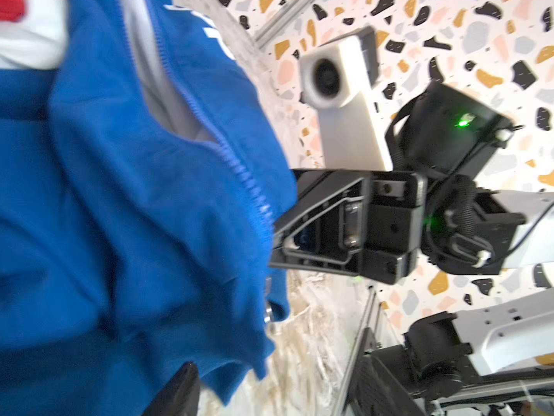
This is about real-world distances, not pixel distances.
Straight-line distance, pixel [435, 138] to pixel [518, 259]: 13.7 centimetres.
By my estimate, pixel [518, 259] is 23.1 centimetres from the camera.
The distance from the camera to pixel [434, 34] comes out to 64.5 centimetres.
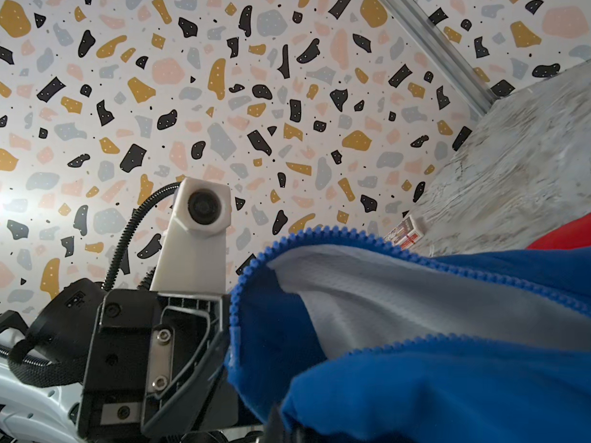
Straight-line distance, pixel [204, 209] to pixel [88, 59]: 62.5 centimetres.
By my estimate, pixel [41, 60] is 62.9 centimetres from the camera.
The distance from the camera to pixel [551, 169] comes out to 39.1 centimetres.
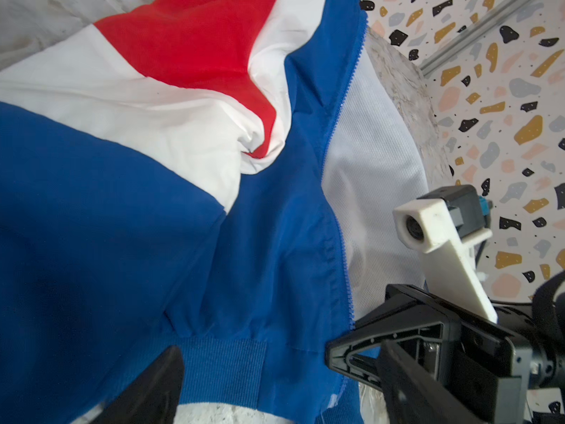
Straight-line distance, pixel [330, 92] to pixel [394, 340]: 24.9 centimetres.
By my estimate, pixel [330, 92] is 28.7 centimetres from the camera.
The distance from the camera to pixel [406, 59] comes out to 64.8 centimetres.
